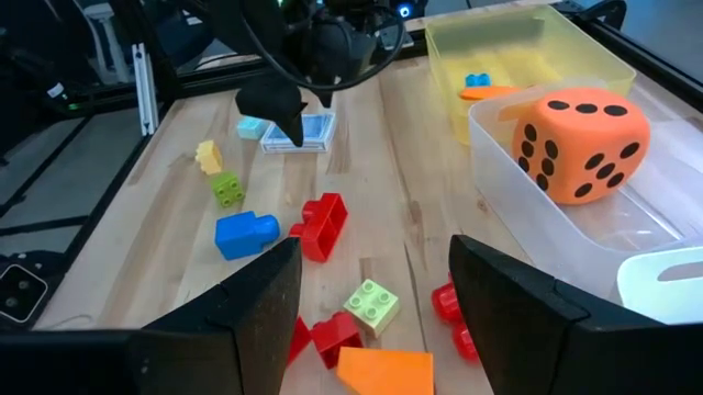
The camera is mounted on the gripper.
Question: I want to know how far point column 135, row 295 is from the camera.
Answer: It's about 0.346m away.

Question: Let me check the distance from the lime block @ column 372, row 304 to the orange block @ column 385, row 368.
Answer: roughly 0.056m

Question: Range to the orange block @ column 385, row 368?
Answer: It's 0.231m away.

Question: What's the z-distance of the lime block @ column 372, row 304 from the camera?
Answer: That's 0.279m.

